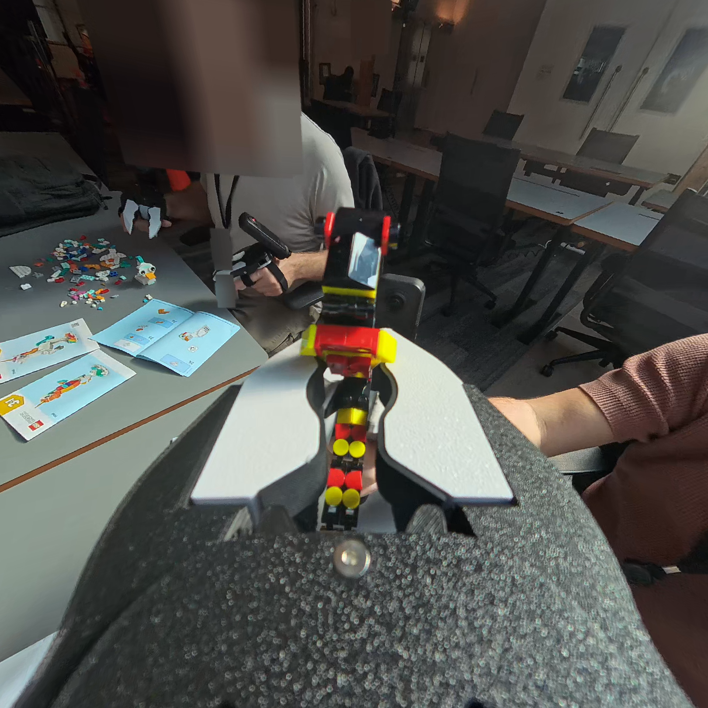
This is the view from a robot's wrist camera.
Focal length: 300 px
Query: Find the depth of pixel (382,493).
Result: 7.8 cm.
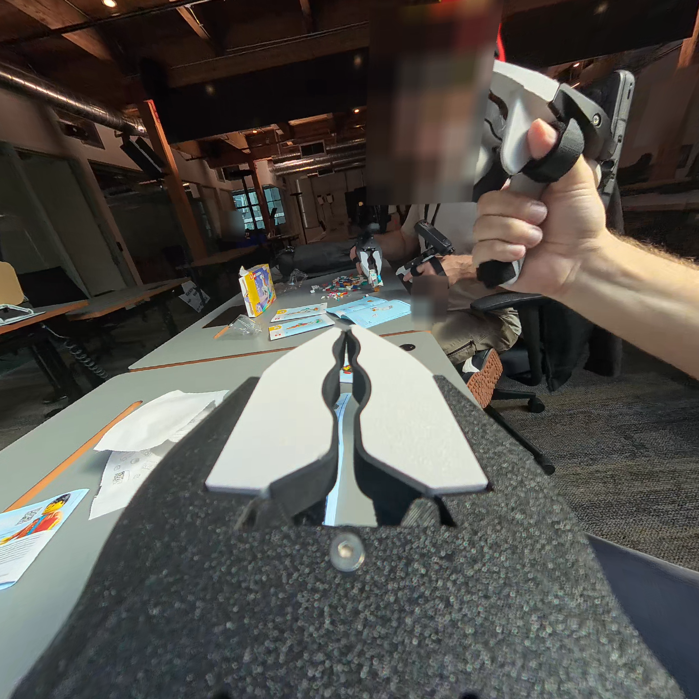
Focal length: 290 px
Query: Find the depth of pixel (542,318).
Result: 97.8 cm.
